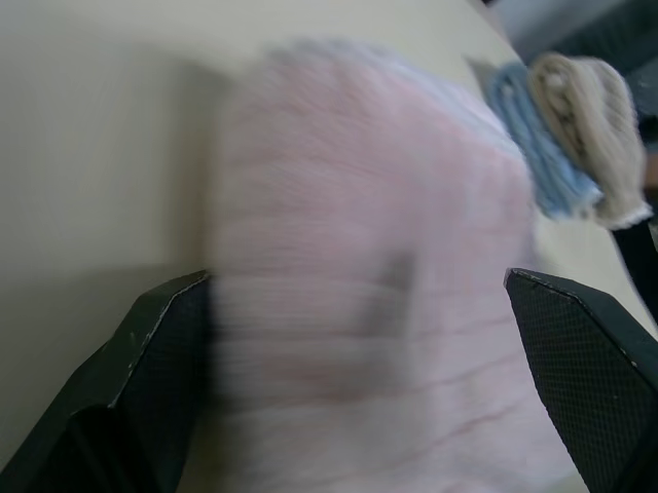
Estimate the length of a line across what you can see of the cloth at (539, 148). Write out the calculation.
Real size ≈ 15.5 cm
Edge pixels: (495, 75), (579, 215)
Size in pixels = √((579 - 495)² + (215 - 75)²) = 163 px
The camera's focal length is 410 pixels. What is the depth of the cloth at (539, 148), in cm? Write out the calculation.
Distance = focal length × real size / size in pixels = 410 × 15.5 / 163 = 39.0 cm
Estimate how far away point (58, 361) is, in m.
0.071
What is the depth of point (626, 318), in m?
0.068
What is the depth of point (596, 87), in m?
0.386
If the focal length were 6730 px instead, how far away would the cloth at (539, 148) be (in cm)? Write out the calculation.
Distance = focal length × real size / size in pixels = 6730 × 15.5 / 163 = 640.0 cm
